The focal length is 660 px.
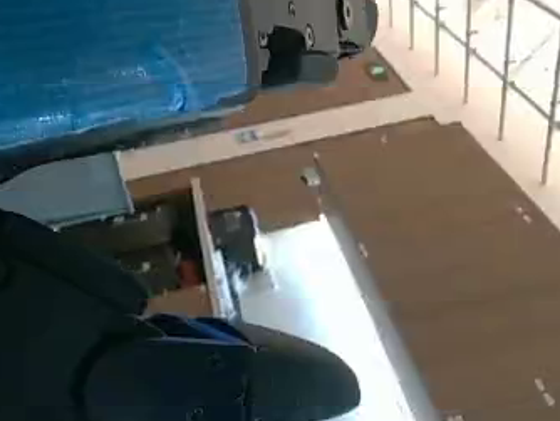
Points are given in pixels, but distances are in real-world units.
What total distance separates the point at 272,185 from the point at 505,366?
1696mm

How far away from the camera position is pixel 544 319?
8.801ft

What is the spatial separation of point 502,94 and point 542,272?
163.1cm

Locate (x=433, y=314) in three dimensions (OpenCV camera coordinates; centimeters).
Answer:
(64.6, 44.0, 276.6)

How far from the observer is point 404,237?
3.166 metres

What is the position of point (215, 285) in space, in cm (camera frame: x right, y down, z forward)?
(-29.7, 34.9, 300.9)

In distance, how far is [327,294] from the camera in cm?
312.6

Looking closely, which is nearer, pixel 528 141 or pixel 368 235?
pixel 368 235

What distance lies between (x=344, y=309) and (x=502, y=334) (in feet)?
2.365

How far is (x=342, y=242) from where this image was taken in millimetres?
3269

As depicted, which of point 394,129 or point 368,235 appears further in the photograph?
point 394,129

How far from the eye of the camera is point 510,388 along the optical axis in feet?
8.014

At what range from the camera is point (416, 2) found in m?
4.841

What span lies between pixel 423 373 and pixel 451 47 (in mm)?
2816

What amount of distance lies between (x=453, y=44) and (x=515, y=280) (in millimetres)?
2291

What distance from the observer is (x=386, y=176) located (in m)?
3.562

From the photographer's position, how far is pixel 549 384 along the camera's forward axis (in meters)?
2.433

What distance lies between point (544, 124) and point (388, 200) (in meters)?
1.169

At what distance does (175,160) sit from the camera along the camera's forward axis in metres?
3.967

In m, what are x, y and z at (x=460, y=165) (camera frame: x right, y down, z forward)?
(0.967, -0.239, 3.574)
